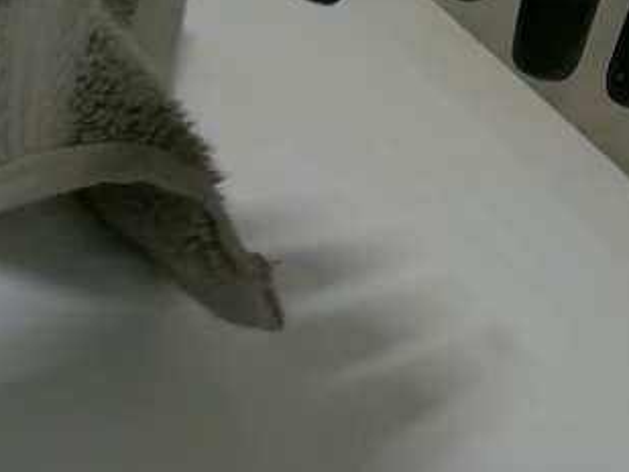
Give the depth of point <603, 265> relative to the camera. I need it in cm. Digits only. 39.4
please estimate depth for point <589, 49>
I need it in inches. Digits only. 23.2
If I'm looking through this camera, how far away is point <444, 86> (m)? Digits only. 0.473
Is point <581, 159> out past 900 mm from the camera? No
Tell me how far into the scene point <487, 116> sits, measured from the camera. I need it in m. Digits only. 0.472
